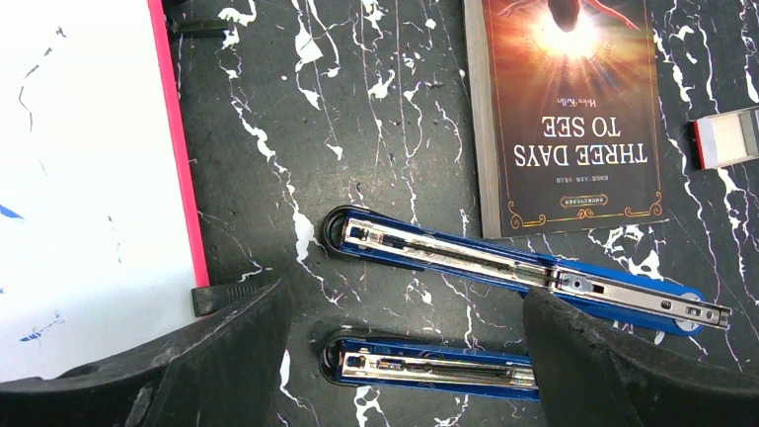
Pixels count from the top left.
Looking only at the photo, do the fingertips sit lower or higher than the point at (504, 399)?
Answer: higher
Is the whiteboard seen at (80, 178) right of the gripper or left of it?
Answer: left
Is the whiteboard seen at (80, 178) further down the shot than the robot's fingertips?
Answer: no
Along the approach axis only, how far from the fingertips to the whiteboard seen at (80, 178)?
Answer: 40 millimeters
